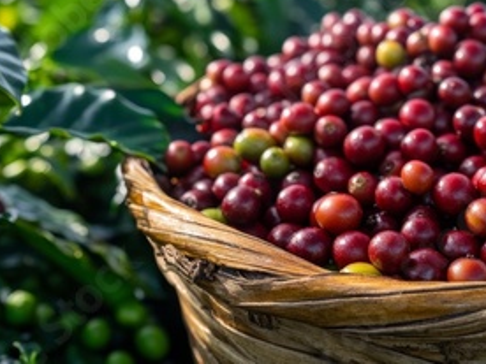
For this image, determine the depth of the green leaf at (90, 120).
42.4 cm
